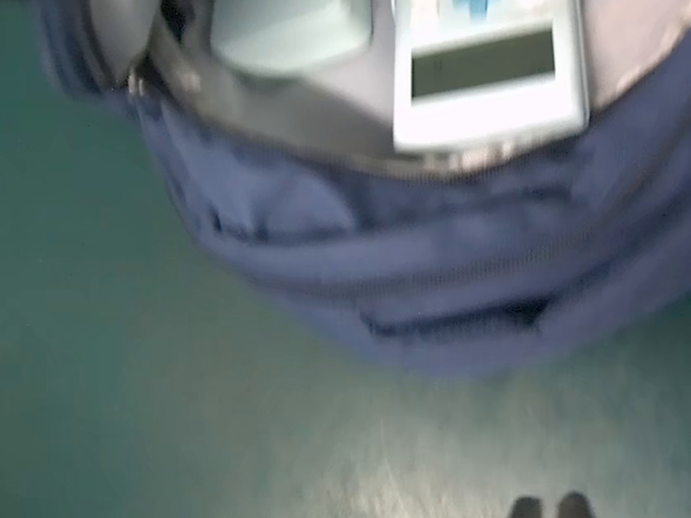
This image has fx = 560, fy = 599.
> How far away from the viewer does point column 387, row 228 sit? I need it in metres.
Its depth is about 0.197 metres.
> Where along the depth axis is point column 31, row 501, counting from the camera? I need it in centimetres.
It's about 37.3 centimetres away.
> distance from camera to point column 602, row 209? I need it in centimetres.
Depth: 17.3 centimetres.
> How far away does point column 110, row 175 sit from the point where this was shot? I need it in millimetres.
Roughly 394 millimetres from the viewpoint.
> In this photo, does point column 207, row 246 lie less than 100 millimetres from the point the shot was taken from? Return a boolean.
false
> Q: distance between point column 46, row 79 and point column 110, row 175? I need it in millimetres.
Somewhere around 90 millimetres.
